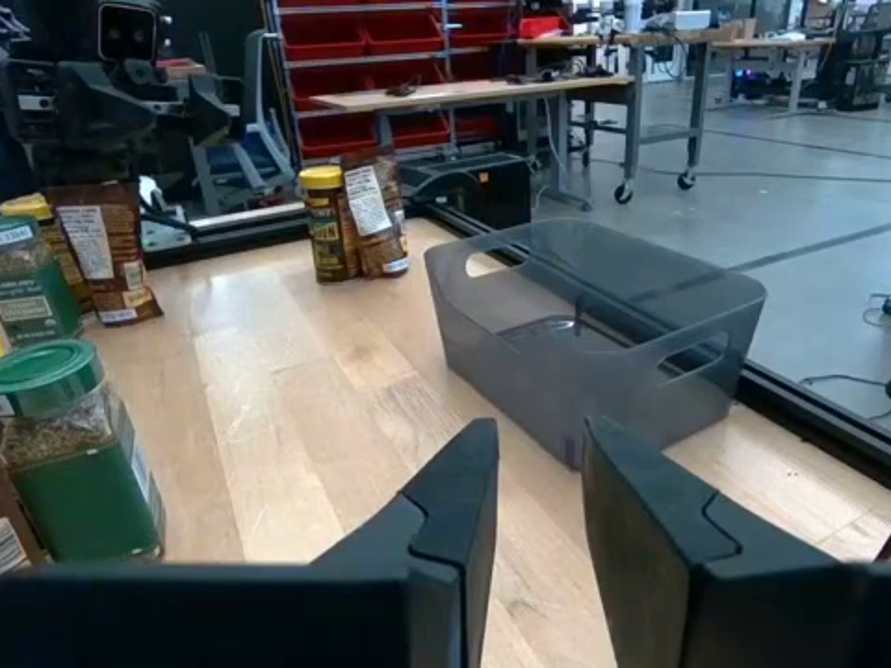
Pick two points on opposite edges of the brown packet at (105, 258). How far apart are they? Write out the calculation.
Actual size ≈ 12.1 cm
Edges: (90, 185), (119, 325)
Size in the image = sqrt((119 - 90)^2 + (325 - 185)^2) = 143 px
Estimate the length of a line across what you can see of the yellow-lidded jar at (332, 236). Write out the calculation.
Actual size ≈ 11.1 cm
Edges: (321, 165), (340, 281)
Size in the image = sqrt((340 - 321)^2 + (281 - 165)^2) = 118 px
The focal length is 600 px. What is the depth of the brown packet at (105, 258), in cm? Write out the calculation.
Depth = focal length * actual size / size in the image = 600 * 12.1 / 143 = 50.8 cm
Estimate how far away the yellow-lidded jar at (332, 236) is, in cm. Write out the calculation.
Depth = focal length * actual size / size in the image = 600 * 11.1 / 118 = 56.4 cm
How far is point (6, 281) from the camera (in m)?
0.46
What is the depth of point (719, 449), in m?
0.34
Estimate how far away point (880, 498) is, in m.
0.30
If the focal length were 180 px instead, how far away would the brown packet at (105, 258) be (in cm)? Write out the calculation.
Depth = focal length * actual size / size in the image = 180 * 12.1 / 143 = 15.2 cm
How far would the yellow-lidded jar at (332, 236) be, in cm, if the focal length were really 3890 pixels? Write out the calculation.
Depth = focal length * actual size / size in the image = 3890 * 11.1 / 118 = 365.9 cm
